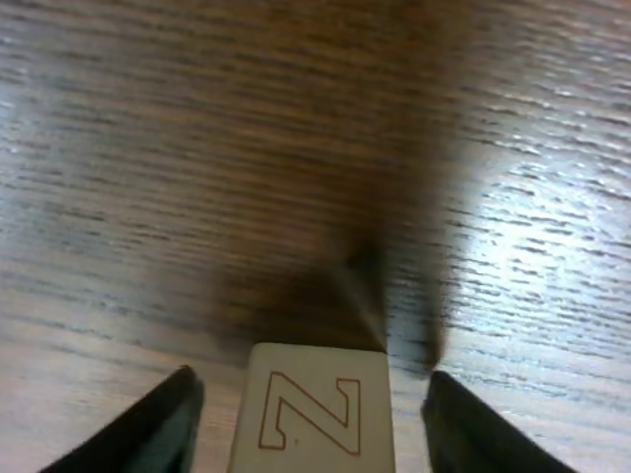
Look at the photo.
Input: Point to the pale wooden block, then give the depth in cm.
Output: x=314, y=419, 8 cm
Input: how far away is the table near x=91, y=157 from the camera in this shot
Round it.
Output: about 6 cm
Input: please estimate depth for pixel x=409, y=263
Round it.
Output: about 8 cm
